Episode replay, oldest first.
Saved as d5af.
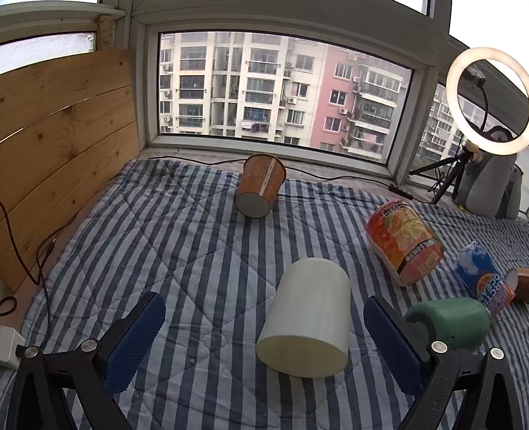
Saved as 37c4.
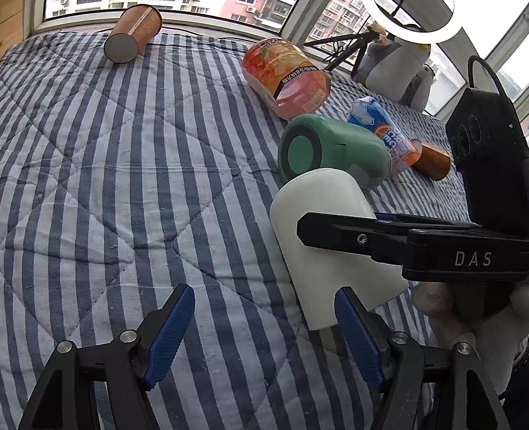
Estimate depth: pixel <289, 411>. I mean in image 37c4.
~11.9 centimeters
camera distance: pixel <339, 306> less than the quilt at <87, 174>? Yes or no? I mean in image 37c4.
Yes
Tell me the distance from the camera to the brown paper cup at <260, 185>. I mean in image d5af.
~34.1 centimeters
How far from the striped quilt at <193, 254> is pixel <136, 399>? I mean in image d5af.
~18.7 centimeters
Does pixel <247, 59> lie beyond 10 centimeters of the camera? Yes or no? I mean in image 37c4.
Yes
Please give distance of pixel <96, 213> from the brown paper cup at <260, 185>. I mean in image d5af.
~26.5 centimeters
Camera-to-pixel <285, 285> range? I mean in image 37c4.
~17.0 centimeters
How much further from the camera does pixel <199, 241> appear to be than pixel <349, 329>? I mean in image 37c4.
~7.1 centimeters
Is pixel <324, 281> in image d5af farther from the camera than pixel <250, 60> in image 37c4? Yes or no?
No
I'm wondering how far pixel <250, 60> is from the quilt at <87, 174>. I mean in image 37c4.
~22.9 centimeters
